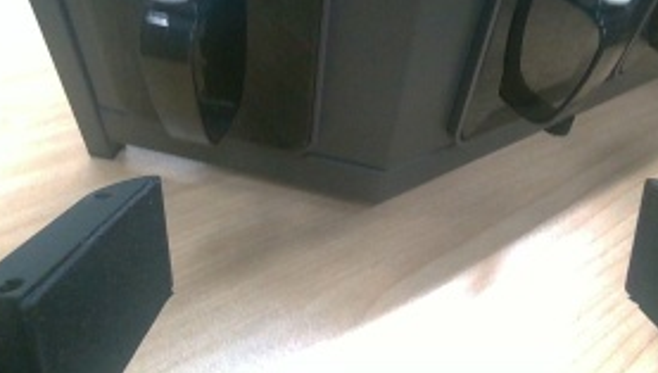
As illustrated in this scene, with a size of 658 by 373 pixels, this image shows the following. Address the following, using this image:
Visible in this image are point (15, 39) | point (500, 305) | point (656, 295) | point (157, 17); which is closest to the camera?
point (656, 295)

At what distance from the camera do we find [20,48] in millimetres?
264

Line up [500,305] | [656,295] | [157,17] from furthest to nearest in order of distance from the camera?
1. [500,305]
2. [157,17]
3. [656,295]

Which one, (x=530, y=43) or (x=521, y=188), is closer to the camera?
(x=530, y=43)

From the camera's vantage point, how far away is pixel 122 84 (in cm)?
16.9

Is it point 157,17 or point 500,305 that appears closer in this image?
point 157,17

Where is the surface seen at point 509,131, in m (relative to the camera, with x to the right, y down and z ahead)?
(0.072, -0.022, 0.203)

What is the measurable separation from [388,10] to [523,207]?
114 mm

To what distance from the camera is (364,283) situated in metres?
0.177

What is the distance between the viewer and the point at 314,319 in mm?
167

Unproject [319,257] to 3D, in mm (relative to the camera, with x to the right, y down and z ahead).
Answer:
(-3, 25, 183)

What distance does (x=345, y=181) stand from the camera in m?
0.178

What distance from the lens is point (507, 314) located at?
171 mm

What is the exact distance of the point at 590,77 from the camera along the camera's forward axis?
6.00 inches

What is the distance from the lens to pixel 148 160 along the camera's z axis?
21.2 cm

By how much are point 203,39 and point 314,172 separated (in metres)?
0.066

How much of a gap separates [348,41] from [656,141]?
0.607 feet

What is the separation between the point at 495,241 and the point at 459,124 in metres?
0.052

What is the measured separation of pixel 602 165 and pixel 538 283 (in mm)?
80

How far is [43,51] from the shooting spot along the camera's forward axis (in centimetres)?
26.1

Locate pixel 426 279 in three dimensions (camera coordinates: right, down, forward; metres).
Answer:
(0.034, 0.032, 0.180)

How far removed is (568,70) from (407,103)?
5.7 cm
